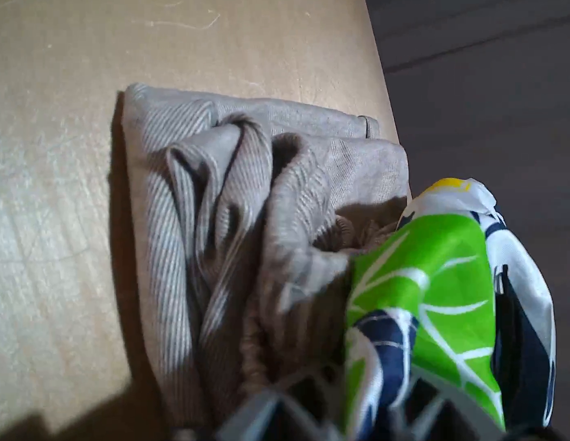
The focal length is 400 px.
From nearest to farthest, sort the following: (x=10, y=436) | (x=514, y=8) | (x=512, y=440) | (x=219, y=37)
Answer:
1. (x=512, y=440)
2. (x=10, y=436)
3. (x=219, y=37)
4. (x=514, y=8)

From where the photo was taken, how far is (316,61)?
0.920 ft

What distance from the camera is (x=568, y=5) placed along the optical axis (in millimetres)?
704

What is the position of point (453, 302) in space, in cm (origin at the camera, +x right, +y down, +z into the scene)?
(4.7, 2.3, 10.6)

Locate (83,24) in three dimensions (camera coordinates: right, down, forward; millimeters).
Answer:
(-64, -61, 126)

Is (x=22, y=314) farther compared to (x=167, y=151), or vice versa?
(x=167, y=151)

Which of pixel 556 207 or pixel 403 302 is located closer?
pixel 403 302

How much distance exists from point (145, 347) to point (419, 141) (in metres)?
0.892

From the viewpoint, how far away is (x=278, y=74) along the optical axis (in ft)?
0.755

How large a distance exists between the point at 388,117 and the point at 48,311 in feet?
1.281

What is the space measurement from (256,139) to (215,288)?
0.049 meters

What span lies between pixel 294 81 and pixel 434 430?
0.705 ft

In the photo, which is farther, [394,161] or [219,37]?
[394,161]

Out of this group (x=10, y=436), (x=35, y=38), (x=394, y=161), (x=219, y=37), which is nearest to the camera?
(x=10, y=436)

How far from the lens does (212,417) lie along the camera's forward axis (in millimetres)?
121

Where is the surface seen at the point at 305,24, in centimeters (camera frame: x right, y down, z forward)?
(1.1, -13.6, 27.7)

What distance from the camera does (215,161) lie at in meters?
0.121

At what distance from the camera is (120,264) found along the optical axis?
0.405 ft

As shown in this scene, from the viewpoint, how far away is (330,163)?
0.211 metres

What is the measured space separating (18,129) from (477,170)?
915mm

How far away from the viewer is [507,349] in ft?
0.455

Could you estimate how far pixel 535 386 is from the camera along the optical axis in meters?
0.136

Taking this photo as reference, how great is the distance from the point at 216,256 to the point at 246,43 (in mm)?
131
